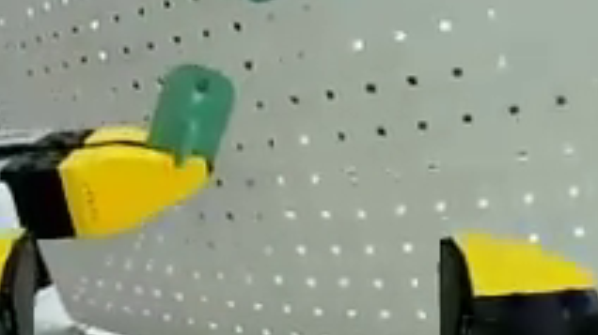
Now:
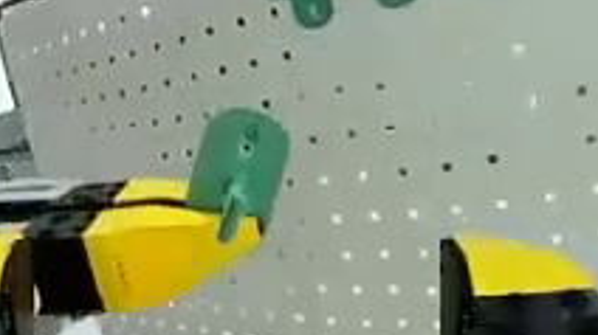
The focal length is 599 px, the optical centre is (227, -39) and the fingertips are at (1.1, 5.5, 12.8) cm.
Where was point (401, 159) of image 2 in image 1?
[340, 124]
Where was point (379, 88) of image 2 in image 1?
[321, 57]
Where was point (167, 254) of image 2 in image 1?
[130, 187]
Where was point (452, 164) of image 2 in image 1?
[386, 129]
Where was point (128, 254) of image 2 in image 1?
[96, 183]
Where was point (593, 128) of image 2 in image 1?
[517, 98]
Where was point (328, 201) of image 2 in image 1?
[274, 163]
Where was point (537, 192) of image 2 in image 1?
[464, 158]
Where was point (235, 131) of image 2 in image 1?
[187, 83]
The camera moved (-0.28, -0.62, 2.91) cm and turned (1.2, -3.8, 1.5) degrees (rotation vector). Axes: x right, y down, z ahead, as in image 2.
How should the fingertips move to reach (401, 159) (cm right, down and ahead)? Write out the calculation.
Same point in image 1: (340, 124)
Lens distortion: too large to triangulate
Estimated depth ≈ 29.8 cm
Right of the camera ≈ 9.3 cm
Down from the camera ≈ 10.6 cm
From the fingertips = (right, down, depth) - fingertips = (9.3, 10.6, 29.8) - (1.1, 5.5, 12.8) = (8.2, 5.1, 17.0) cm
Between the fingers? no
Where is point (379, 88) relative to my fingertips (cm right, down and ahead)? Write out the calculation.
Same point in image 1: (321, 57)
Lens distortion: too large to triangulate
Estimated depth ≈ 30.4 cm
Right of the camera ≈ 8.0 cm
Down from the camera ≈ 6.7 cm
From the fingertips = (right, down, depth) - fingertips = (8.0, 6.7, 30.4) - (1.1, 5.5, 12.8) = (6.9, 1.2, 17.6) cm
Between the fingers? no
